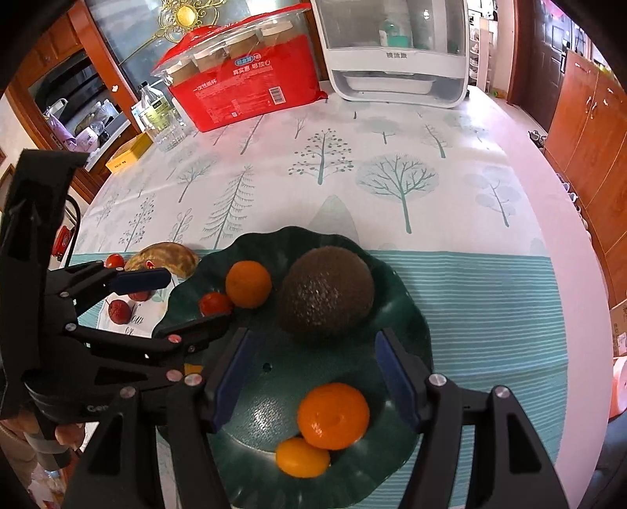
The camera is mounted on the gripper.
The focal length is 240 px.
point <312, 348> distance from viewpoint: 177 millimeters
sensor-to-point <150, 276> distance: 166 millimeters
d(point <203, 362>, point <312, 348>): 102 millimeters
